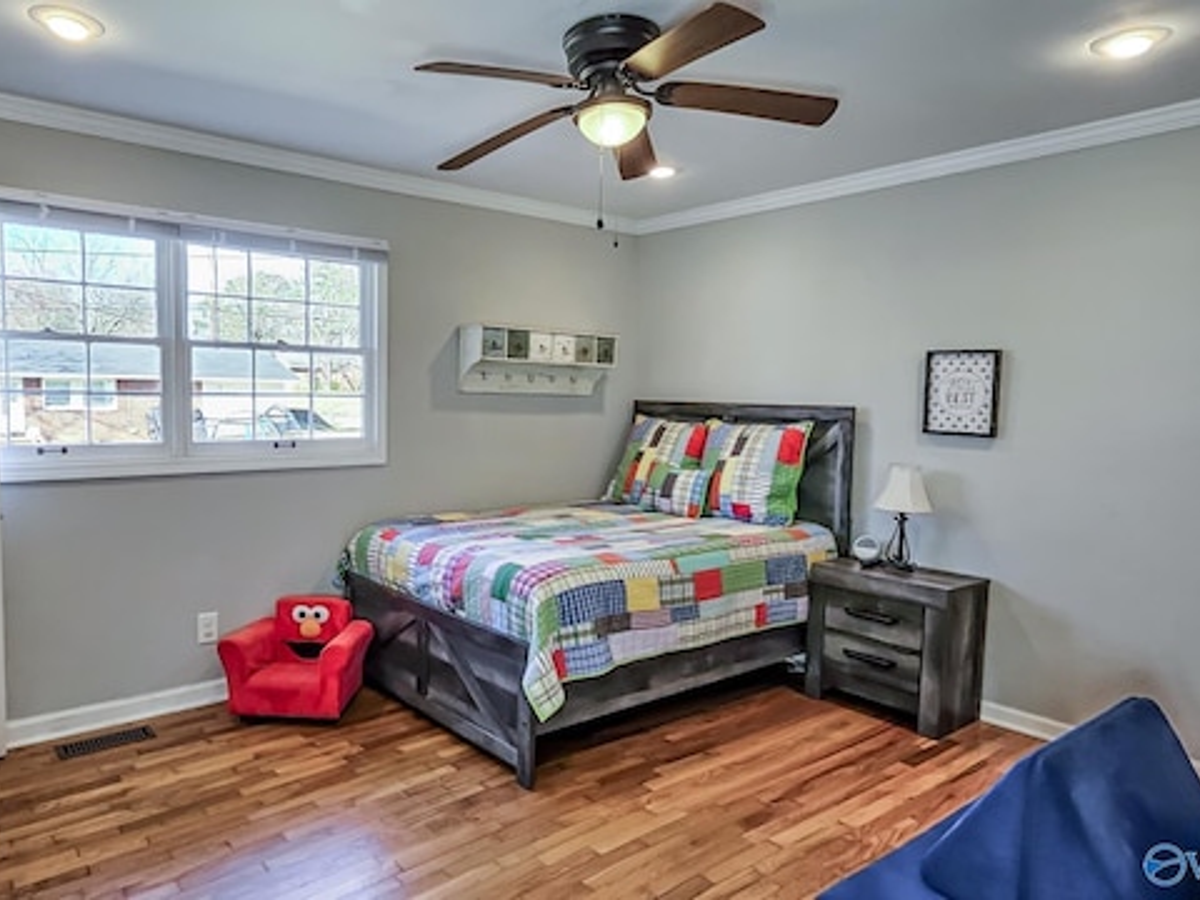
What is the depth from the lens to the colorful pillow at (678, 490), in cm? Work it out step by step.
Edges: (652, 495), (708, 494)
Physical span across the line of sight ~ 29.1 cm
Span in pixels = sqrt((708 - 652)**2 + (495 - 494)**2) = 56 px
Focal length ~ 820 px
Distance = focal length * physical span / span in pixels = 820 * 29.1 / 56 = 426.1 cm
